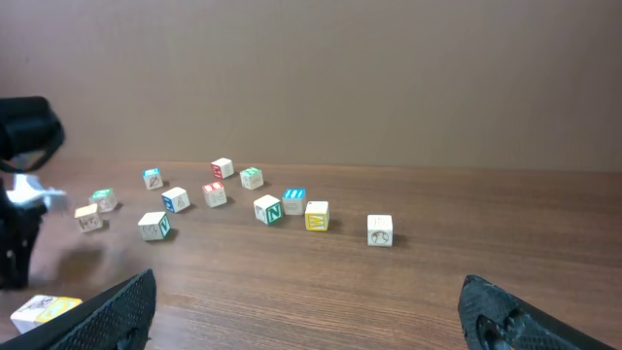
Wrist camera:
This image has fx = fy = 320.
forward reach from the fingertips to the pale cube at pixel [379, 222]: 10.5 inches
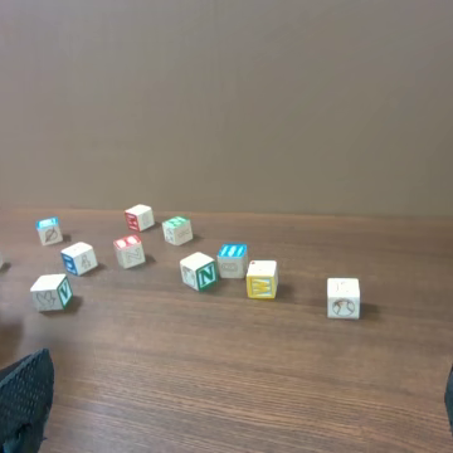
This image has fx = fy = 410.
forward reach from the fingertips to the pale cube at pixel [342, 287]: 10.5 inches
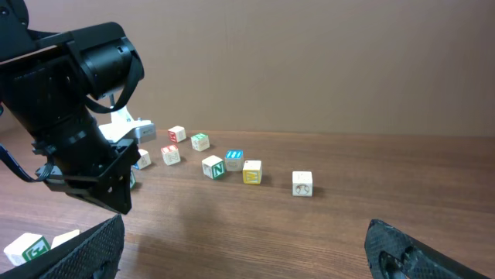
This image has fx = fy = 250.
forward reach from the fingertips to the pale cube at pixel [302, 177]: 10.5 inches
